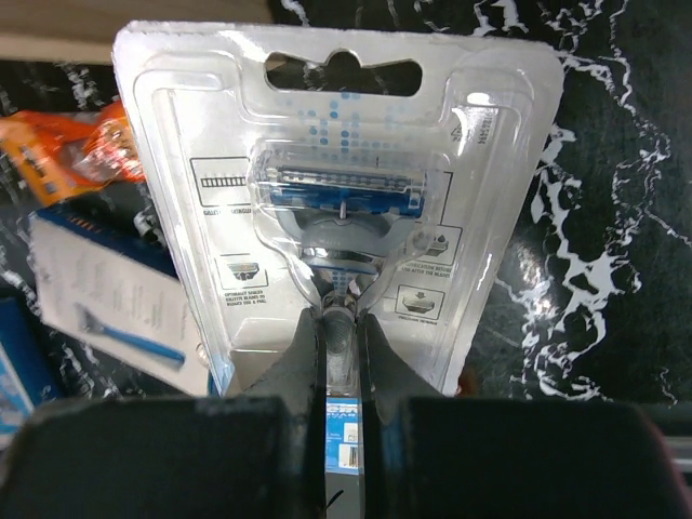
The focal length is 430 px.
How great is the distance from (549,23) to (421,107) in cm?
17.0

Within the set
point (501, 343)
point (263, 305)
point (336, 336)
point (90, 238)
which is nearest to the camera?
point (336, 336)

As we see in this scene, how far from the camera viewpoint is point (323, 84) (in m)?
0.096

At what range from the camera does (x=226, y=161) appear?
0.110m

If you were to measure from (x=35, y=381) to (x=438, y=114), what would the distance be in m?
0.554

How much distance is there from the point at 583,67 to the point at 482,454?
0.793ft

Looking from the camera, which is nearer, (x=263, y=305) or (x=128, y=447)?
(x=128, y=447)

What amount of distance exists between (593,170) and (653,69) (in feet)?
0.173

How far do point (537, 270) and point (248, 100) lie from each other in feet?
0.717

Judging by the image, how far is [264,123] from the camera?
0.331ft

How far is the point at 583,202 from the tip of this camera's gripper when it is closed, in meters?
0.169

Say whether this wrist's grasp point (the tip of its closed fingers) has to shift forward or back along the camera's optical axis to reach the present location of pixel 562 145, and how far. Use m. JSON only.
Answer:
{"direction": "forward", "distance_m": 0.081}

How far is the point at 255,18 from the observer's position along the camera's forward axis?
0.785 ft

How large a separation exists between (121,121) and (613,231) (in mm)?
316

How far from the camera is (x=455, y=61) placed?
0.285 ft

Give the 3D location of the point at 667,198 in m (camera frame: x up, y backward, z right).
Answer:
(0.035, -0.223, 0.169)

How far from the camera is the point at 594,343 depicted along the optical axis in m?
0.265

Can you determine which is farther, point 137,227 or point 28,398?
point 28,398

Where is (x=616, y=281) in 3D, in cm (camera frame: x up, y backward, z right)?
(-1.0, -24.7, 15.7)

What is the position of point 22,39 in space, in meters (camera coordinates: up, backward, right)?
(0.069, -0.128, -0.100)

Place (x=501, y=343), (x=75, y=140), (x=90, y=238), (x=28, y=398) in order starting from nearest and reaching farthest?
(x=501, y=343), (x=75, y=140), (x=90, y=238), (x=28, y=398)

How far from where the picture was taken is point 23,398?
0.468m

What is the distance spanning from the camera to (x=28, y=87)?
34.2 centimetres

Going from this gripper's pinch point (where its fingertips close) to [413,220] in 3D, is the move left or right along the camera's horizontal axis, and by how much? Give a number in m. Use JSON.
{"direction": "right", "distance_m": 0.019}

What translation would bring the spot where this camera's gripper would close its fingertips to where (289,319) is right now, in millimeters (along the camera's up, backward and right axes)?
(0, -2, -20)

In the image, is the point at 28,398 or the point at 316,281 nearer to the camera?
the point at 316,281

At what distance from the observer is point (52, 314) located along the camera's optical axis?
0.390m
